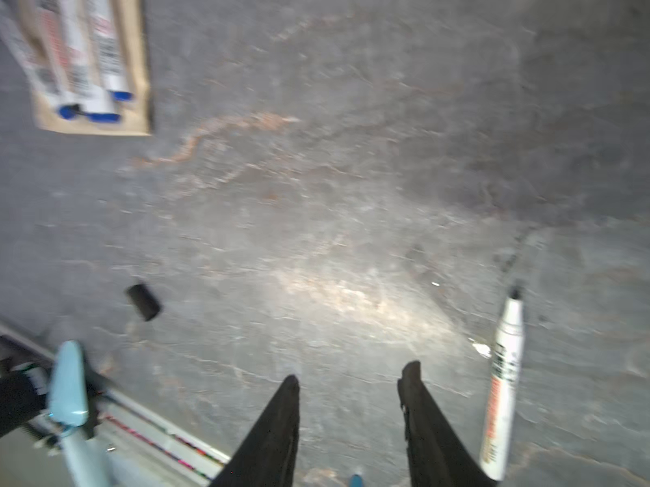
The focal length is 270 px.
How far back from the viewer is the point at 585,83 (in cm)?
12.1

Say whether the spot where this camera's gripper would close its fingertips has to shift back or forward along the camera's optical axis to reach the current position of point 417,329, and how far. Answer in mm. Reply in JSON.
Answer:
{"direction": "forward", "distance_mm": 88}

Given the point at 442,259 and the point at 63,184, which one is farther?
the point at 63,184

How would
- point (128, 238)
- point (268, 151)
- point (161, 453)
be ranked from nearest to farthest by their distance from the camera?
point (268, 151) < point (128, 238) < point (161, 453)

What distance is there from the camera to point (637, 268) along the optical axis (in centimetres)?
12.8

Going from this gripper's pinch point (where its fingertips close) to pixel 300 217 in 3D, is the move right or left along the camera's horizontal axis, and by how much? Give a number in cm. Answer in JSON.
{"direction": "left", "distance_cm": 2.5}

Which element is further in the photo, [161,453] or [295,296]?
[161,453]

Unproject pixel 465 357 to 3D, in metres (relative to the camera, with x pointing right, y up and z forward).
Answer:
(0.094, -0.071, 0.175)

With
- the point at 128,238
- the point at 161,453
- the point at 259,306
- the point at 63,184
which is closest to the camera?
the point at 259,306

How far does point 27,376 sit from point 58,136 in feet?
0.953

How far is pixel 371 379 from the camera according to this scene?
0.207m

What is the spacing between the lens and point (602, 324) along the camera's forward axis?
5.49 inches

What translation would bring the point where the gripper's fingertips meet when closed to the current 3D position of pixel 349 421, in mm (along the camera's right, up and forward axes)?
(13, -87, 128)

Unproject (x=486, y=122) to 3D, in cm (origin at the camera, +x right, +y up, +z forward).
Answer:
(9.0, 6.3, 14.2)

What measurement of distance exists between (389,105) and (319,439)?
0.830 feet

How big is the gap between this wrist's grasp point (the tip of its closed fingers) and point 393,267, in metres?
0.100

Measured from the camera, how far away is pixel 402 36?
0.150 m

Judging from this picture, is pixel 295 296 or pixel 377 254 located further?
pixel 295 296

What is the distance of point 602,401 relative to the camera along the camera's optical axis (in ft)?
0.483

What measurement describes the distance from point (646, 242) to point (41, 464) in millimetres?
742

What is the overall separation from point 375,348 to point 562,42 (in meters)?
0.200

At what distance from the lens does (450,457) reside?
0.195 ft

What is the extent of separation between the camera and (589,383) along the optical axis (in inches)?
5.83

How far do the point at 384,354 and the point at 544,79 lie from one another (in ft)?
0.602

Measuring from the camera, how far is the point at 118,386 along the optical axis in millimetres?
347

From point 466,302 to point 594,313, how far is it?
0.217 ft

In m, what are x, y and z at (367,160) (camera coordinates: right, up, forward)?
(0.028, 0.051, 0.173)
